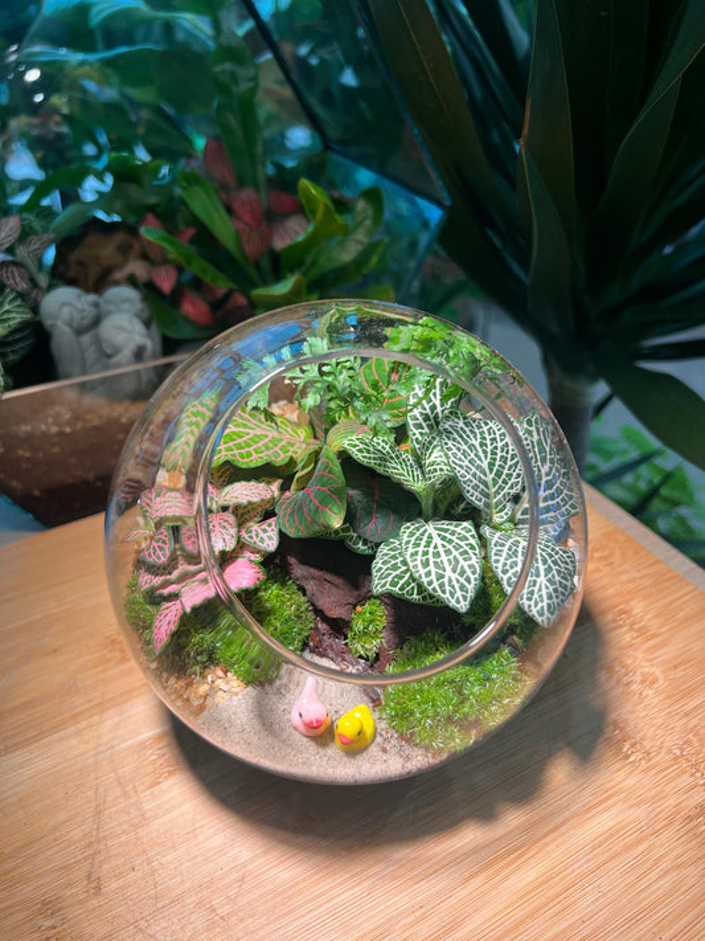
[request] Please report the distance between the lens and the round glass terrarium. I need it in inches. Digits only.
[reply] 14.4
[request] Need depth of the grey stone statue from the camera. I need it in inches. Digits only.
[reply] 20.3
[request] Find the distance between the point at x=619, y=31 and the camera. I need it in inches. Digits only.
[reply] 15.9
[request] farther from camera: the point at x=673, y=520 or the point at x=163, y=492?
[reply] point at x=673, y=520
